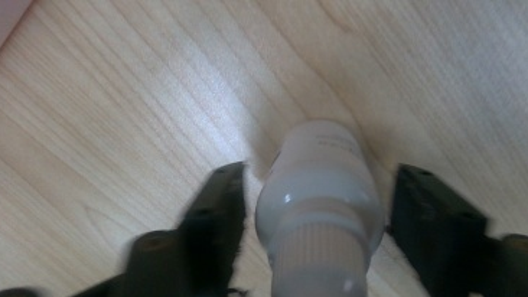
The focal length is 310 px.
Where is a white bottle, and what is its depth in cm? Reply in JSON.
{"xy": [319, 216], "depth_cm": 6.6}
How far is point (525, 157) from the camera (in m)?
0.11
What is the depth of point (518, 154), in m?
0.11
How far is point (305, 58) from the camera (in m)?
0.11
